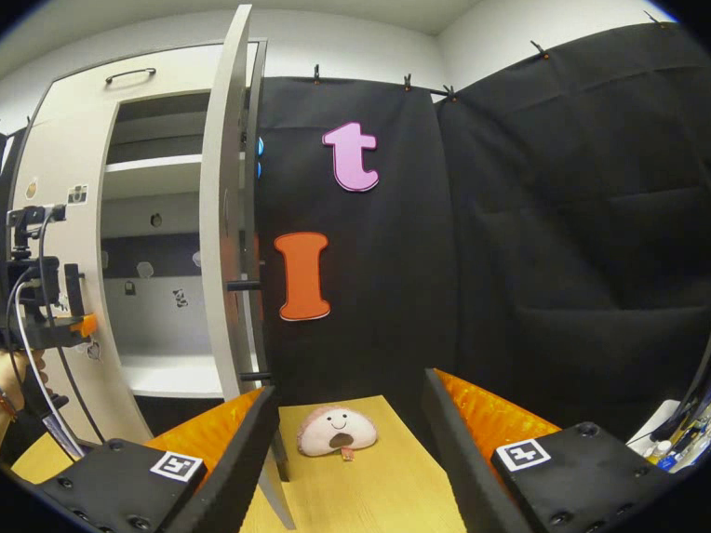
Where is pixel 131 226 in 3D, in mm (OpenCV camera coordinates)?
(-605, -120, 634)

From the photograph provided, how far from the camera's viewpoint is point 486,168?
1.00 meters

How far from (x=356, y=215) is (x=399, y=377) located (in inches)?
27.95

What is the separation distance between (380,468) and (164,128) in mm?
1110

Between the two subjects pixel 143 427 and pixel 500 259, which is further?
pixel 500 259

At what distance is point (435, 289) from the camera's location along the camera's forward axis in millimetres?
1101

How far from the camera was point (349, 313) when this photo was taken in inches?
39.47

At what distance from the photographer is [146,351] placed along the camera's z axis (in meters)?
0.62

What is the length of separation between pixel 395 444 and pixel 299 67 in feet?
5.38

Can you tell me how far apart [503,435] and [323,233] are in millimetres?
917

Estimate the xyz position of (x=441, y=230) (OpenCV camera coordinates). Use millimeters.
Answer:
(330, -156, 1097)

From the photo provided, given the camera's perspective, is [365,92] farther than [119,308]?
Yes

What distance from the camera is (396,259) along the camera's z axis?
1045 millimetres

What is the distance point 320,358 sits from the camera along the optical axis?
3.210 ft

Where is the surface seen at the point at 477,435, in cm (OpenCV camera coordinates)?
(4.5, 6.9, 8.5)

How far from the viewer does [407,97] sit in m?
1.05

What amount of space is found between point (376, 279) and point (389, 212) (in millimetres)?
271

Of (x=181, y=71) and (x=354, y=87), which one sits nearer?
(x=181, y=71)

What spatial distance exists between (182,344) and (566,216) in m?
1.21

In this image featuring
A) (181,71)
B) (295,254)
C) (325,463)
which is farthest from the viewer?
(295,254)

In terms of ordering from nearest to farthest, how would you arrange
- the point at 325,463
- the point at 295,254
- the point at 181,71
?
the point at 181,71 < the point at 325,463 < the point at 295,254

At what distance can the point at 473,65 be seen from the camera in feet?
3.63

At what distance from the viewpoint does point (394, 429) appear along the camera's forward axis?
0.80 m
